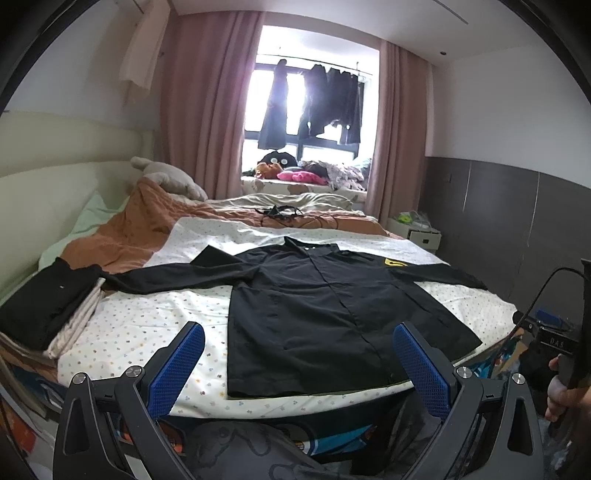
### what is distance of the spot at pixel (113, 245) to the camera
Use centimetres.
66.7 centimetres

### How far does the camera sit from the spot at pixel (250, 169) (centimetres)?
223.8 centimetres

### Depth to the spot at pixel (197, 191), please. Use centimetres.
127.2 centimetres

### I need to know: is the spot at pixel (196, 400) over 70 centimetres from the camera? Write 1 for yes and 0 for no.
0

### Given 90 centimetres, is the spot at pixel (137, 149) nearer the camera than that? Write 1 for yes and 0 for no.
0

